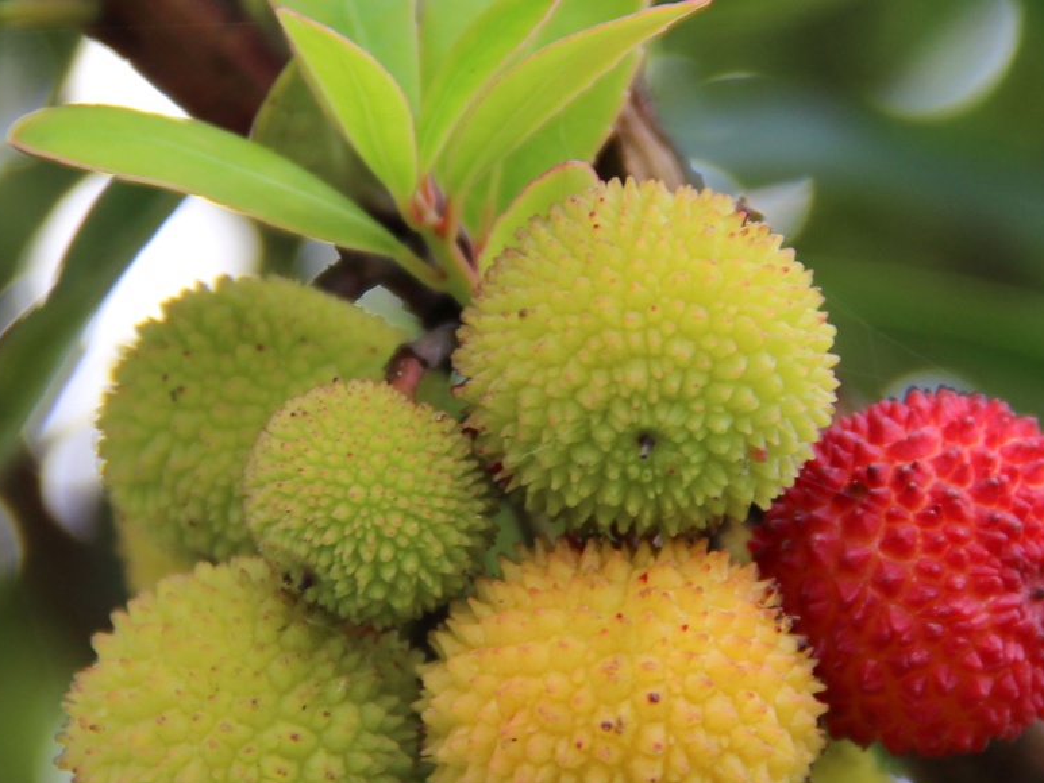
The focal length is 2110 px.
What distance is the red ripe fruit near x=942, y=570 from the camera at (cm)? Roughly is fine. 12 centimeters.
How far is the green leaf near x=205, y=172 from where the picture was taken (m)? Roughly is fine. 0.11 meters.
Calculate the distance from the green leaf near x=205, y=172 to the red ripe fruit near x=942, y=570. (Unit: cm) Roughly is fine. 5 centimeters.
